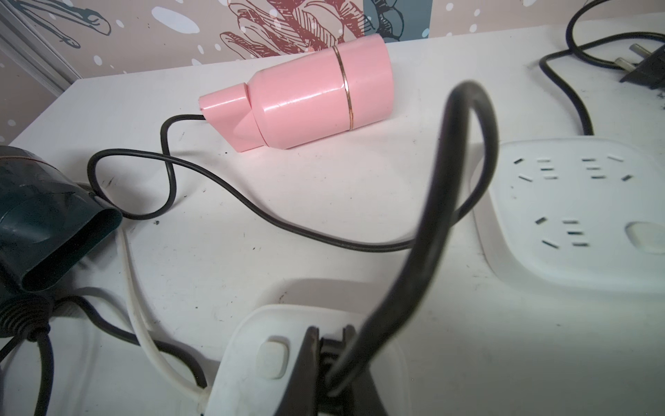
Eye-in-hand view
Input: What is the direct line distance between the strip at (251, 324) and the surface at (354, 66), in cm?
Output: 18.4 cm
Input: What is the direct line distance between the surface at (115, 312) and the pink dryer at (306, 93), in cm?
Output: 21.7 cm
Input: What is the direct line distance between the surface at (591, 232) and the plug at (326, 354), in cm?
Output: 15.4 cm
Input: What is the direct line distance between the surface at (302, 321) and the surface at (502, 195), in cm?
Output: 13.9 cm
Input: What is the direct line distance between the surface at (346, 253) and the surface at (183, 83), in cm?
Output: 34.9 cm
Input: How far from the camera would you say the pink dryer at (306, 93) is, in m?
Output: 0.188 m
